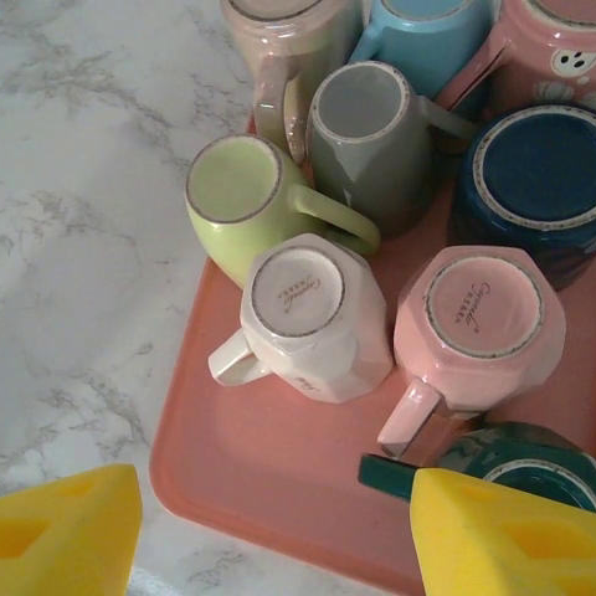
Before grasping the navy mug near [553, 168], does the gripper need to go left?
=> no
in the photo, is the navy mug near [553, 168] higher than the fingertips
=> yes
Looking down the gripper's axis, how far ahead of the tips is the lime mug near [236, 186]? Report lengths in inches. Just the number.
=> 7.9
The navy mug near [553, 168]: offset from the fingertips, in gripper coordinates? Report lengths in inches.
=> right by 5.4, up by 1.3, forward by 7.0
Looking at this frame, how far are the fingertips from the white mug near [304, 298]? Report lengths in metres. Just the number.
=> 0.145
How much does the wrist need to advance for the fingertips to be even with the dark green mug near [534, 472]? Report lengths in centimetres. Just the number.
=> 7.1
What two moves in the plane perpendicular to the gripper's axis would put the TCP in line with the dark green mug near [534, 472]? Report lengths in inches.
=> right by 3.8, down by 2.5
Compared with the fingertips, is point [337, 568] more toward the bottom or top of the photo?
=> bottom
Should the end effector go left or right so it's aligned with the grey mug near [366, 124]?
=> right
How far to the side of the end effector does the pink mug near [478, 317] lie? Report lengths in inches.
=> right by 3.3
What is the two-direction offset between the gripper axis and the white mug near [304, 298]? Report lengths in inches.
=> right by 0.5, down by 0.9
